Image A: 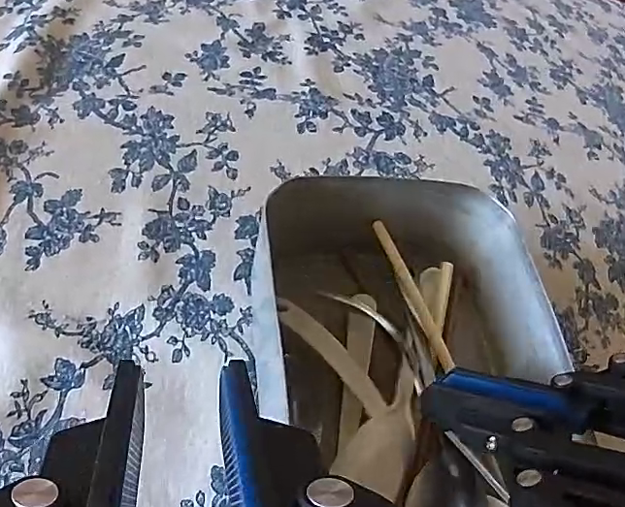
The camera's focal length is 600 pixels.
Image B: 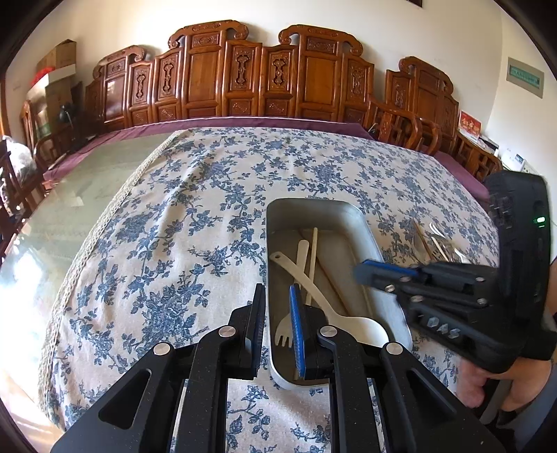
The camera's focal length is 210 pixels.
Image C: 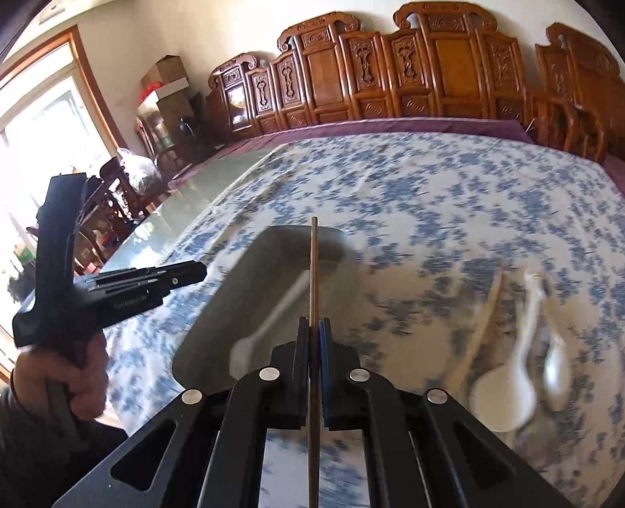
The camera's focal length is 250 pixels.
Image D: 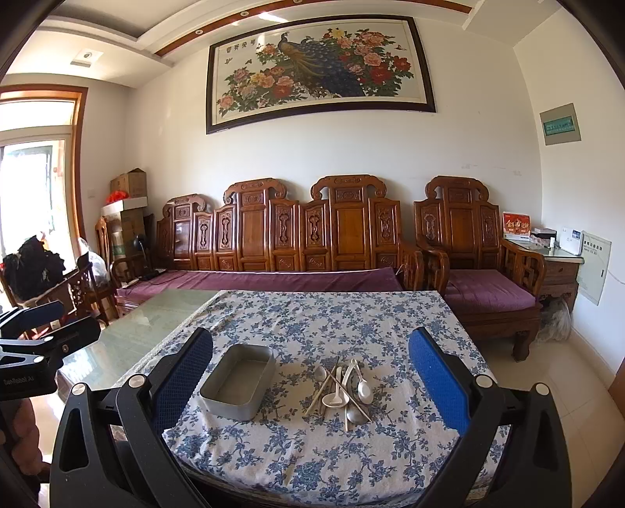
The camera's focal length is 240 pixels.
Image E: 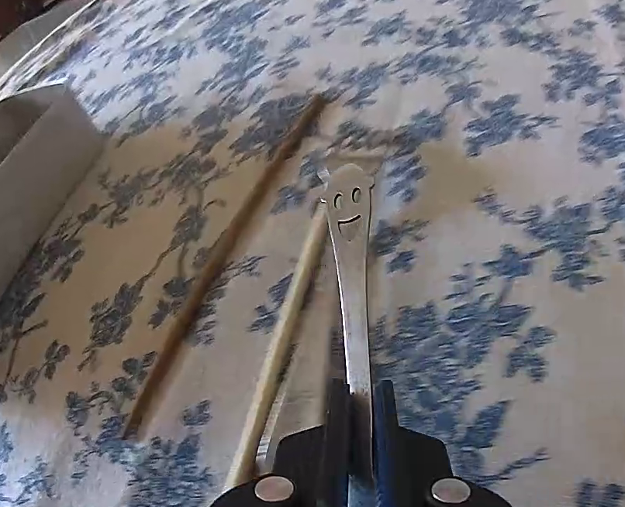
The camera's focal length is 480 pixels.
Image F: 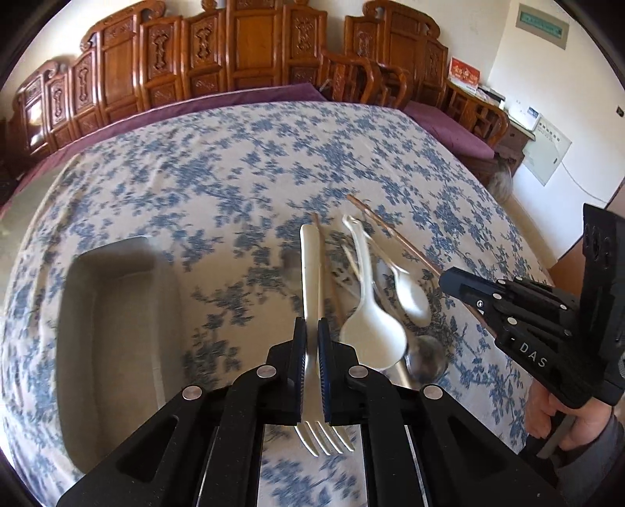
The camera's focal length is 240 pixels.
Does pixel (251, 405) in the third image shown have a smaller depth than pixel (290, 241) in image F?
yes
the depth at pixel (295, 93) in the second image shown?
about 42.0 inches
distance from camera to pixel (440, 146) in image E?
about 8.7 inches
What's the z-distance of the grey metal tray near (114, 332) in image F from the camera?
about 6.8 inches
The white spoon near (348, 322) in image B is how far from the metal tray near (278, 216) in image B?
about 6.1 inches
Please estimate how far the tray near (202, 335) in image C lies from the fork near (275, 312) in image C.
about 3.3 inches
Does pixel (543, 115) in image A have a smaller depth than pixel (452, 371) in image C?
no
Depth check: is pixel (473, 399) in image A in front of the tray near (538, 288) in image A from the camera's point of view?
yes
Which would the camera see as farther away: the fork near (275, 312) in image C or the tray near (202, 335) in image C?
the fork
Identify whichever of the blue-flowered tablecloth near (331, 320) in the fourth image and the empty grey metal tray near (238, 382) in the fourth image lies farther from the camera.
the blue-flowered tablecloth
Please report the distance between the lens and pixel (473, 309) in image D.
about 37.3 inches
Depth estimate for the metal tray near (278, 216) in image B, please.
about 10.8 inches
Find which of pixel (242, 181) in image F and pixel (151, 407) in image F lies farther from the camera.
pixel (242, 181) in image F
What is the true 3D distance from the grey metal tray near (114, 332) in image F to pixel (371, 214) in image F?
about 13.0 inches
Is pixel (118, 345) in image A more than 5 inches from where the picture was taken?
yes
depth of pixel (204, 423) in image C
about 2.3 inches
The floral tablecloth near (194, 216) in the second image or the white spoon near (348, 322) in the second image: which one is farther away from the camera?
the floral tablecloth
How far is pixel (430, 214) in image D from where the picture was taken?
about 58.9 inches
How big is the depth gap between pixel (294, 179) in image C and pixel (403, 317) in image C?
about 11.5 inches
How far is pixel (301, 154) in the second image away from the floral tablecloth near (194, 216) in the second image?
about 12.3 inches
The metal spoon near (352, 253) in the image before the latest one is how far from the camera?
about 5.8 inches
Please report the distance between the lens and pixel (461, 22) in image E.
about 11.8 inches
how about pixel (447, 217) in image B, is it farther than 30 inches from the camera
no
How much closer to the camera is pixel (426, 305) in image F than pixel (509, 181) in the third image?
3.9 inches
